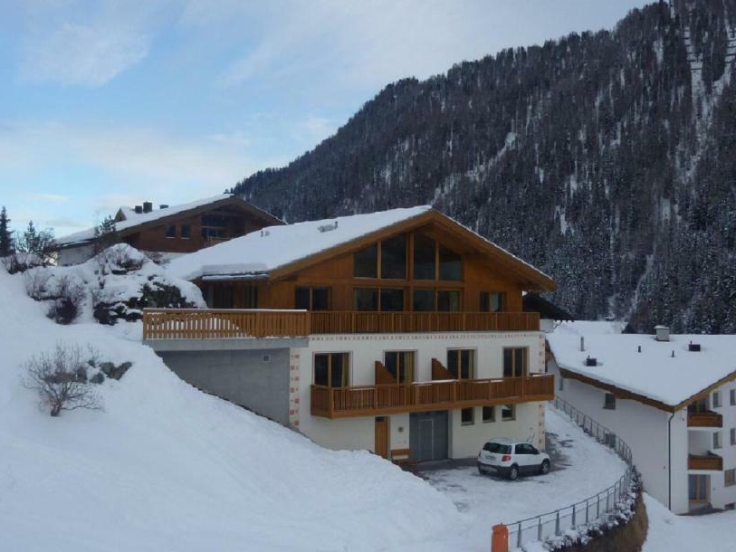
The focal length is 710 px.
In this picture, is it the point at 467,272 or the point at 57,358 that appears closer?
the point at 57,358

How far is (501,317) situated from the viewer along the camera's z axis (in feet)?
95.6

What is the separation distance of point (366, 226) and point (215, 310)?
23.9 ft

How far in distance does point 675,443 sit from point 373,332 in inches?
761

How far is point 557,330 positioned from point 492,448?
38459 mm

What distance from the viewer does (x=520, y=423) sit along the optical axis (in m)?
30.1

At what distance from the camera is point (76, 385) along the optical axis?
1611 centimetres

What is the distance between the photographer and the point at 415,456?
2680cm

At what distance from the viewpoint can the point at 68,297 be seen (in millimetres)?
22858

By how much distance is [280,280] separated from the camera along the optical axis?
24117mm

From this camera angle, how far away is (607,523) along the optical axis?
808 inches

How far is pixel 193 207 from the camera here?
132 ft

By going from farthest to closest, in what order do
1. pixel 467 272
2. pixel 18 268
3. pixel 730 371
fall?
pixel 730 371 > pixel 467 272 > pixel 18 268

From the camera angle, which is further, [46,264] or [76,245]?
[76,245]

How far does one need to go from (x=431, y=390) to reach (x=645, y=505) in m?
9.31

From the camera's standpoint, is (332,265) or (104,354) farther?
(332,265)

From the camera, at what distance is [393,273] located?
27.2 meters

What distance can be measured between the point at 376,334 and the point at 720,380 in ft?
67.2

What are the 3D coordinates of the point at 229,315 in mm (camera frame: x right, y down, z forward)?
(-4359, 1236, 22043)

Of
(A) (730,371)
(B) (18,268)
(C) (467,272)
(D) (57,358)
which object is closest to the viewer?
(D) (57,358)

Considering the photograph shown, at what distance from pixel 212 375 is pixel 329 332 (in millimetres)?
4265

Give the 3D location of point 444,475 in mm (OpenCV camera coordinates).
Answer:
(2607, 6885, 24630)

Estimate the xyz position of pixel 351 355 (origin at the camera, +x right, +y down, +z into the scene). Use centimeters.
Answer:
(-59, 280, 2502)
